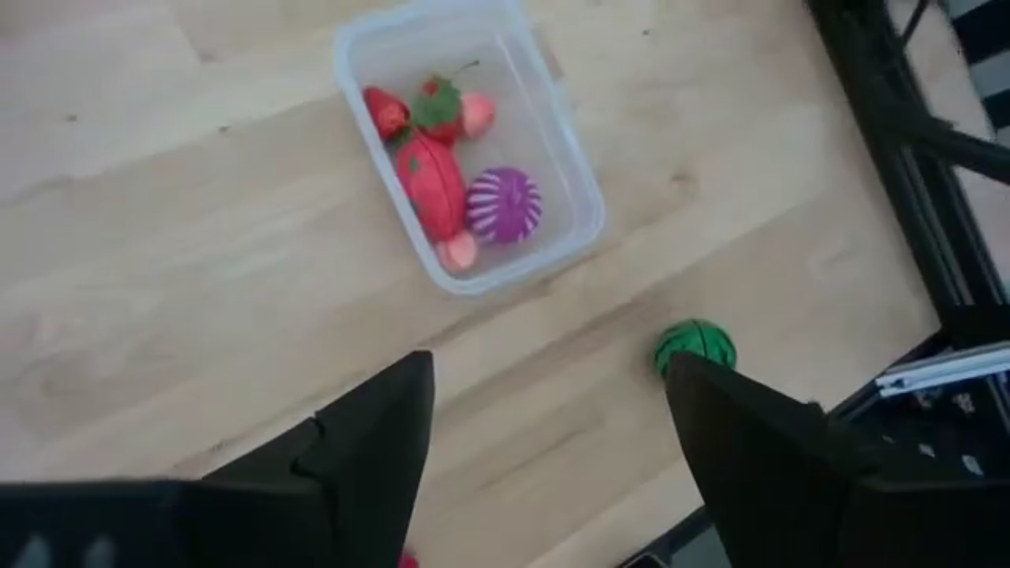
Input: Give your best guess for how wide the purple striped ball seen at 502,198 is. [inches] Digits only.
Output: 2.0
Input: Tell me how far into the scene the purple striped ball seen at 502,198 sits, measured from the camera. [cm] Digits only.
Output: 35.2
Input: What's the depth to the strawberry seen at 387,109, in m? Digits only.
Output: 0.345
